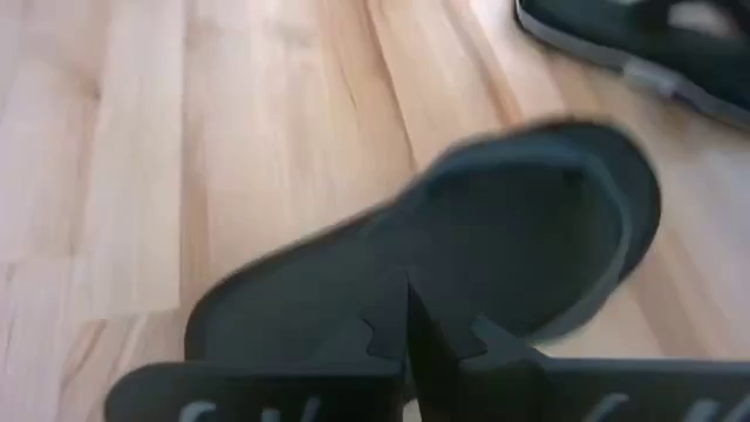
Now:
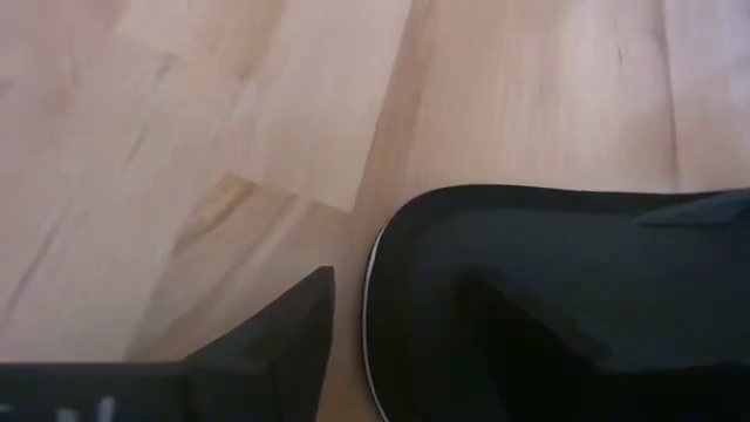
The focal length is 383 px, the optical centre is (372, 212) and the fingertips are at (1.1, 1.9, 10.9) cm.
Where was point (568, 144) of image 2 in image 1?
[328, 185]
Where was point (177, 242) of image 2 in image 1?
[61, 382]
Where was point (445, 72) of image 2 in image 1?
[221, 179]
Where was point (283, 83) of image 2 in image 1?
[102, 245]
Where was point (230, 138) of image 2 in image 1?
[76, 299]
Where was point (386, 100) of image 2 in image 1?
[181, 219]
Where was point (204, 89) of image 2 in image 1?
[46, 275]
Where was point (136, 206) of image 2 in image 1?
[25, 375]
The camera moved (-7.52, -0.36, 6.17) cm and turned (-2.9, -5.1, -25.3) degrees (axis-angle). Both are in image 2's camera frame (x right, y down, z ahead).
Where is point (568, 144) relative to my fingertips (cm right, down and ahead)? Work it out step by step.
Match in image 1: (328, 185)
Lens distortion: small
Without the rotation = (328, 185) rotated by (2.9, 5.1, 25.3) degrees = (381, 157)
Parallax in x = 381 - 568 = -187 px
Pixels from centre = 381 - 372 = 9 px
Depth = (focal length · move right - pixels from centre · move ahead) / parallax = (383 · (-7.52) - 9 · 6.17) / (-187) = (-2880.16 - 55.53) / (-187) = -2935.69 / (-187) = 15.7 cm
Right of the camera = (x - centre x) · depth / focal length = (568 - 372) · 15.7 / 383 = 8.0 cm
Down from the camera = (y - centre y) · depth / focal length = (144 - 212) · 15.7 / 383 = -2.8 cm
Offset = (right, down, depth) - fingertips = (8.0, -2.8, 15.7) - (1.1, 1.9, 10.9) = (6.9, -4.7, 4.8) cm
Would the fingertips close on that exact spot? no
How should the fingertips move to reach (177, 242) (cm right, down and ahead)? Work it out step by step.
Match in image 1: (61, 382)
Lens distortion: small
Without the rotation = (61, 382) rotated by (2.9, 5.1, 25.3) degrees = (82, 220)
Parallax in x = 82 - 177 = -95 px
Pixels from centre = 82 - 372 = -290 px
Depth = (focal length · move right - pixels from centre · move ahead) / parallax = (383 · (-7.52) - (-290) · 6.17) / (-95) = (-2880.16 - (-1789.3)) / (-95) = -1090.86 / (-95) = 11.5 cm
Right of the camera = (x - centre x) · depth / focal length = (177 - 372) · 11.5 / 383 = -5.9 cm
Down from the camera = (y - centre y) · depth / focal length = (242 - 212) · 11.5 / 383 = 0.9 cm
Offset = (right, down, depth) - fingertips = (-5.9, 0.9, 11.5) - (1.1, 1.9, 10.9) = (-7.0, -1.0, 0.6) cm
Would the fingertips close on that exact spot? no
